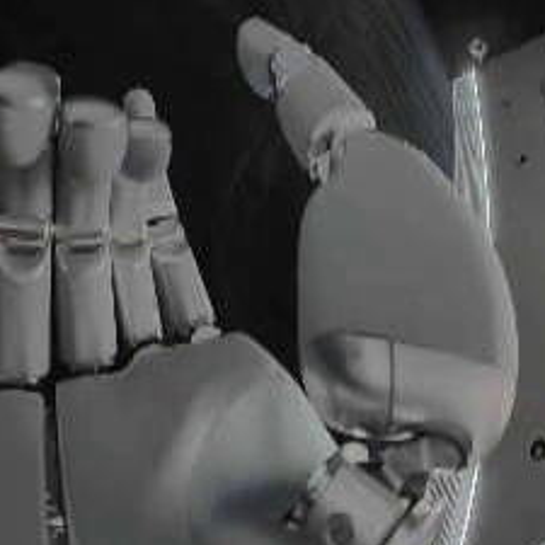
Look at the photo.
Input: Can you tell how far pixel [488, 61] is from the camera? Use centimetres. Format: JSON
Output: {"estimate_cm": 241.0}
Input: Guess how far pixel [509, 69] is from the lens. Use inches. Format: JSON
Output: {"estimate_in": 87.6}
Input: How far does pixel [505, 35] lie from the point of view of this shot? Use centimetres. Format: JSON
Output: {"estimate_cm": 219.2}
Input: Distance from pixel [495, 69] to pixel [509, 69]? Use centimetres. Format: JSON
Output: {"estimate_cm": 14.2}
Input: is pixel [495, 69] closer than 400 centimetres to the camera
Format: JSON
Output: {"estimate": true}
